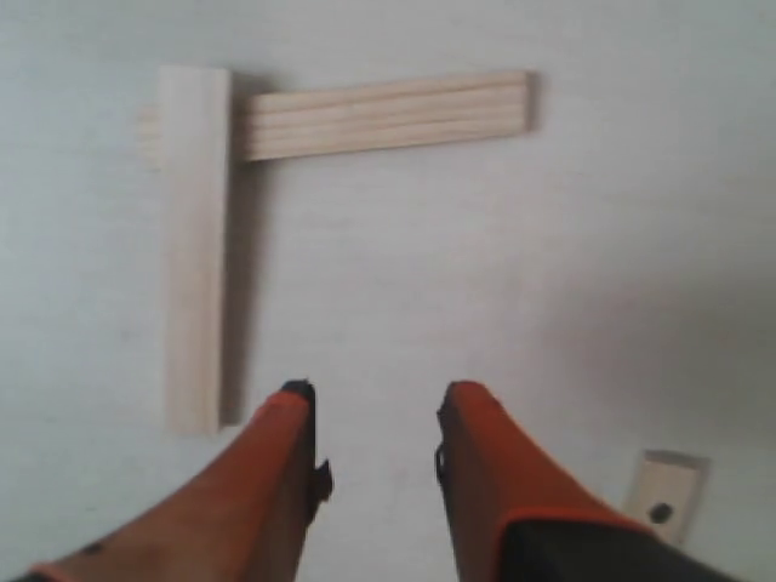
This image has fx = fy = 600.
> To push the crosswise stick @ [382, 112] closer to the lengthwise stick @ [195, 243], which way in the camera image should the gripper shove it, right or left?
left
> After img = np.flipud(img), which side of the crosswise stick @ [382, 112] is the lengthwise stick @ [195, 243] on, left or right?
left
